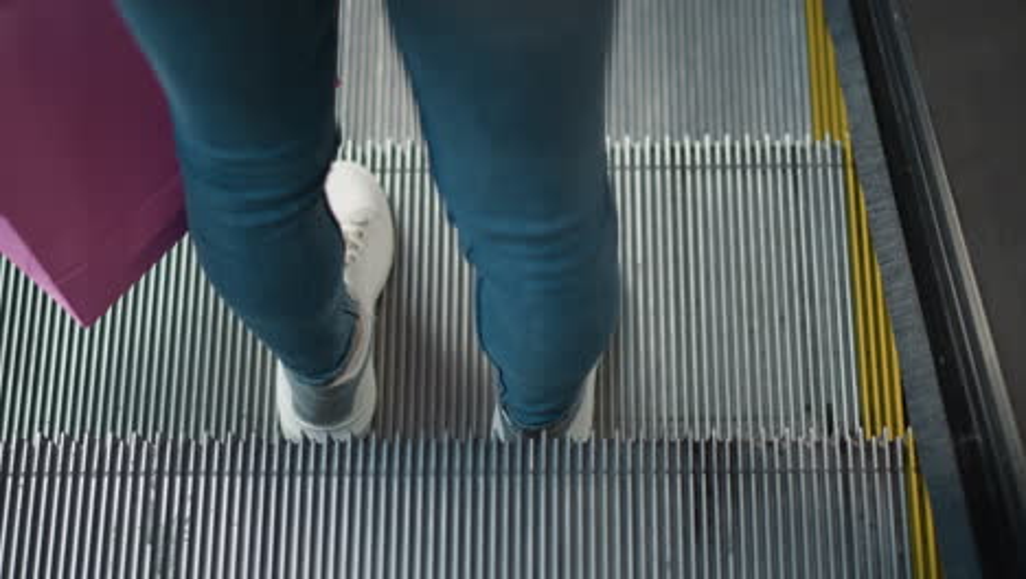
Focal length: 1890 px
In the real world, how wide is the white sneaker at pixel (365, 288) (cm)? 8.6
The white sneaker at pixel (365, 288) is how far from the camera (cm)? 158.4
